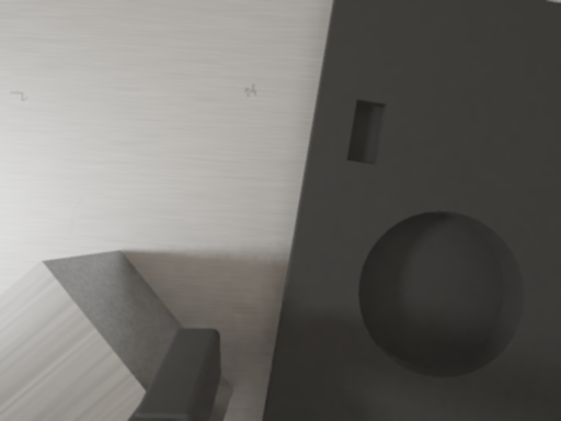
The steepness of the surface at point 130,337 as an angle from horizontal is 90°.
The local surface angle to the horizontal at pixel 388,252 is 0°.
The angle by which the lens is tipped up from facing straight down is 2°.
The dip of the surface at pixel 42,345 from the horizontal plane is 0°.
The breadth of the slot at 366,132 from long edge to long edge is 0.4in.
